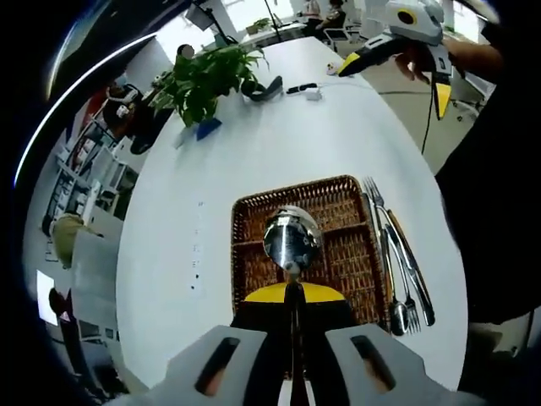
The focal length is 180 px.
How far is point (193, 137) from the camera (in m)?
0.646
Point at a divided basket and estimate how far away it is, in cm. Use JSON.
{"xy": [338, 198], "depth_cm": 34.8}
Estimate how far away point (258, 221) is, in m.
0.376
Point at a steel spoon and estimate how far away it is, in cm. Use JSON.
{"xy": [290, 238], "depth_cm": 13.2}
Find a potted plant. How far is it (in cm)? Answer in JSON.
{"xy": [206, 79], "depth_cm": 38.6}
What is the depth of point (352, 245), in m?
0.302
